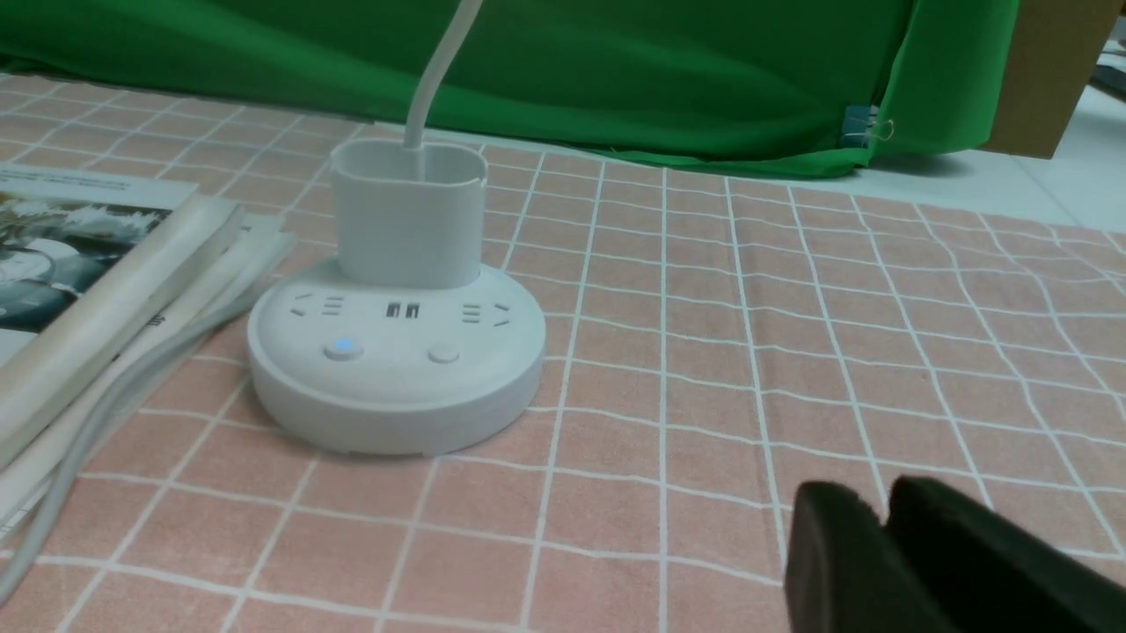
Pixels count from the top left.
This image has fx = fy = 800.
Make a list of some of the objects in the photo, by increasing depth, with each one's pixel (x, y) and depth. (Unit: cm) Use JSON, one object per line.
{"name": "white round device", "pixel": [343, 364], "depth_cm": 33.7}
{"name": "green cloth", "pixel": [748, 87], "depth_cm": 61.0}
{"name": "brown cardboard box", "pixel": [1056, 48], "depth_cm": 65.5}

